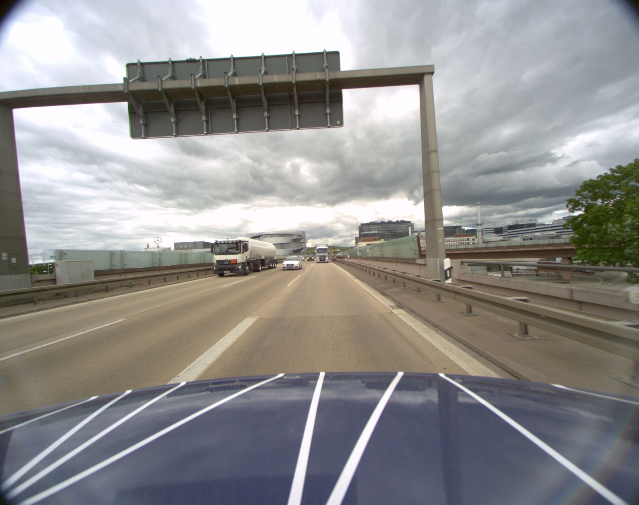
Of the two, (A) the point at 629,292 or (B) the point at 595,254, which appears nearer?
(B) the point at 595,254

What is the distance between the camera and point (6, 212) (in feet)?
27.4

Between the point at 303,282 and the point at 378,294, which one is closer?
the point at 378,294

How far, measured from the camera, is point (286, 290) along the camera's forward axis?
11.0 meters

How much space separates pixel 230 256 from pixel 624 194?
37.3 metres

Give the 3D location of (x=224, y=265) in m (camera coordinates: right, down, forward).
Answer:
(-7.38, 1.00, 18.08)

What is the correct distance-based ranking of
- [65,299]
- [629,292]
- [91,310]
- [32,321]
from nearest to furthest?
[32,321] < [91,310] < [65,299] < [629,292]

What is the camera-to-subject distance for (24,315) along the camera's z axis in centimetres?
730

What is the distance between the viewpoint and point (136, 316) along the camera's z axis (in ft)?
22.7

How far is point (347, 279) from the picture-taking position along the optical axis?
44.2 feet

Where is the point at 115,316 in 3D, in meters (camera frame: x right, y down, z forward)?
(-6.16, 1.94, 7.08)

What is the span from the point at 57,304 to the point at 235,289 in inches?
255

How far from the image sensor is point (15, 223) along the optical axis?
337 inches

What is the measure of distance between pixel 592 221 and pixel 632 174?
16.2ft

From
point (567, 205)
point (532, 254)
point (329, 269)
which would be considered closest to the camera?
point (329, 269)

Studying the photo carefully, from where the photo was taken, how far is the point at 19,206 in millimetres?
8690

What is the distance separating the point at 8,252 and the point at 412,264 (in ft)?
49.5

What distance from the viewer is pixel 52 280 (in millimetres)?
9591

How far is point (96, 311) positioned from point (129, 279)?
14.6ft

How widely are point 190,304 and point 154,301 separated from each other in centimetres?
205

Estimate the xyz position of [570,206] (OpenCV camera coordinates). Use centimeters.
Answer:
(2947, -543, 2684)

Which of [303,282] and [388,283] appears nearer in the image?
[388,283]

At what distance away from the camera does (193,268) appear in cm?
2007
